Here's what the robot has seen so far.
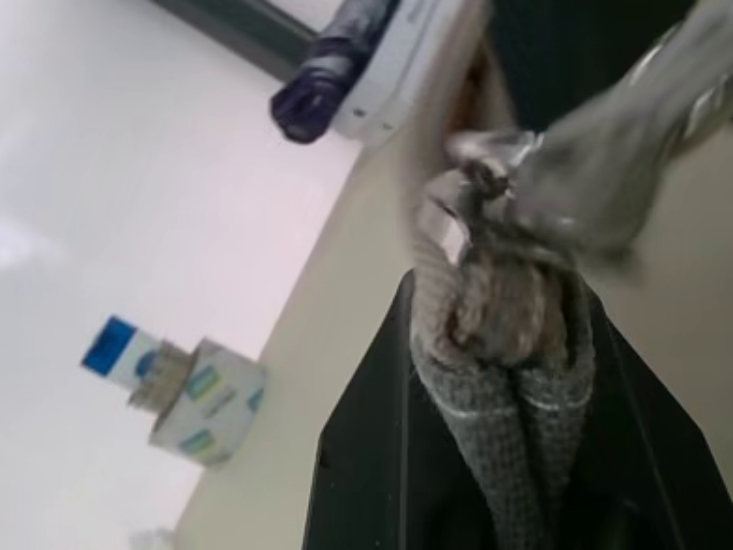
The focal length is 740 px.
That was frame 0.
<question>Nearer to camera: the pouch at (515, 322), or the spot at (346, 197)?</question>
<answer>The pouch at (515, 322)</answer>
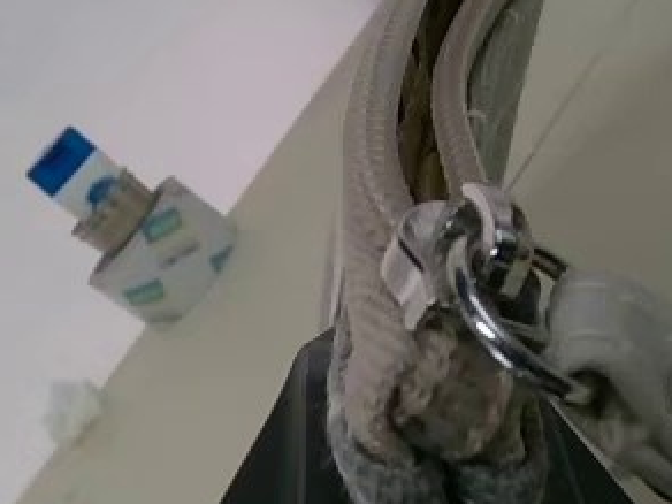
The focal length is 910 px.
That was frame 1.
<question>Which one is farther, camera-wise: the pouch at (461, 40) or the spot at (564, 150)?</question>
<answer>The spot at (564, 150)</answer>
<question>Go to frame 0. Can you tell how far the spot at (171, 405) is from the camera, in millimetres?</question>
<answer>Around 580 mm</answer>
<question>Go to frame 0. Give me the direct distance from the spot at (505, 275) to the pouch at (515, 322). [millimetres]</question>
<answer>Around 4 mm</answer>
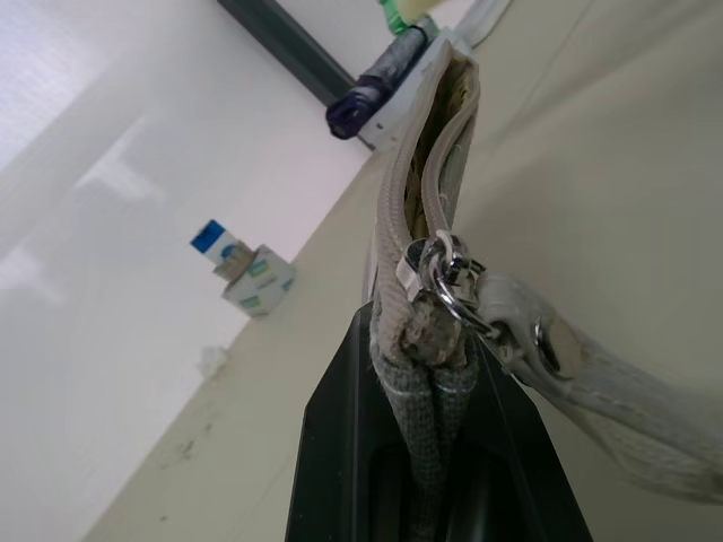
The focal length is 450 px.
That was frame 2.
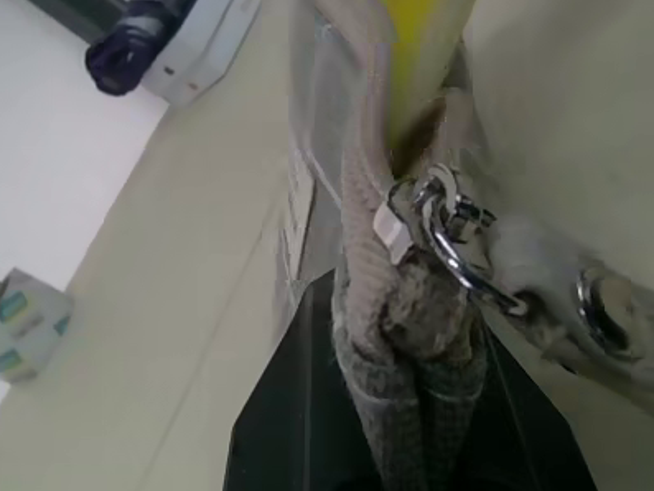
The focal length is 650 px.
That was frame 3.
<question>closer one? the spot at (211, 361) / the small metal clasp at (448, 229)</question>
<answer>The small metal clasp at (448, 229)</answer>
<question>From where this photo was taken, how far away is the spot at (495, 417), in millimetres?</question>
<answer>Around 65 mm</answer>
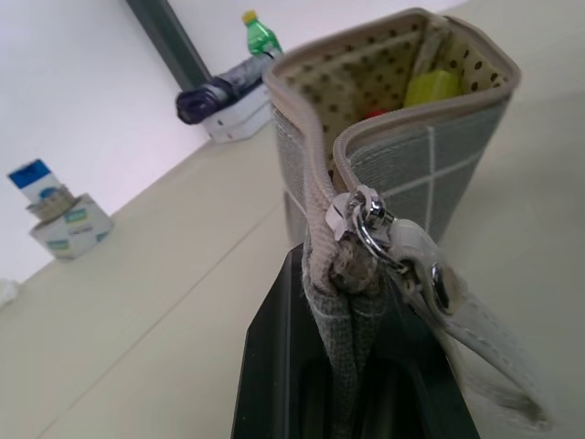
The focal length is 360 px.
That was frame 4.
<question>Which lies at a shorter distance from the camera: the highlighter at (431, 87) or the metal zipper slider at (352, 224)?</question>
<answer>The metal zipper slider</answer>
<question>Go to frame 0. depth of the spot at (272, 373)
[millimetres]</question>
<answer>Around 603 mm</answer>
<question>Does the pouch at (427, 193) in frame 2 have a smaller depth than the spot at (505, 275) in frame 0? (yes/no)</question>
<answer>No</answer>
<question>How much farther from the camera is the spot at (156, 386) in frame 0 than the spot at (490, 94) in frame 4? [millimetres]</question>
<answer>444 mm</answer>
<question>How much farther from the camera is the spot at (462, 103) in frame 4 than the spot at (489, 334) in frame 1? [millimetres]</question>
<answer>67 mm</answer>
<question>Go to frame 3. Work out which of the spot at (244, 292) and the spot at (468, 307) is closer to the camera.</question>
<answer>The spot at (468, 307)</answer>
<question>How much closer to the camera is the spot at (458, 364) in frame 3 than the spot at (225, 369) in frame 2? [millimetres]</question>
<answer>511 mm</answer>
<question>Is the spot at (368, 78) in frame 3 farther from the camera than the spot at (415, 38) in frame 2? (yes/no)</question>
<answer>No</answer>
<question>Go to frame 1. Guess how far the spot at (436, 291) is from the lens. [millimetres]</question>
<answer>Around 61 mm</answer>
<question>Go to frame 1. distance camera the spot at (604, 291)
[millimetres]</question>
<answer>Around 63 mm</answer>
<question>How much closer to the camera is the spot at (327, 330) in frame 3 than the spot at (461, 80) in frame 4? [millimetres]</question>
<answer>95 mm</answer>
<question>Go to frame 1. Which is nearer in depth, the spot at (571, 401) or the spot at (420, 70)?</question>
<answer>The spot at (571, 401)</answer>
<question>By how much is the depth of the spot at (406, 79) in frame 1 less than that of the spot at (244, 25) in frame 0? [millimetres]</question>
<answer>844 mm</answer>
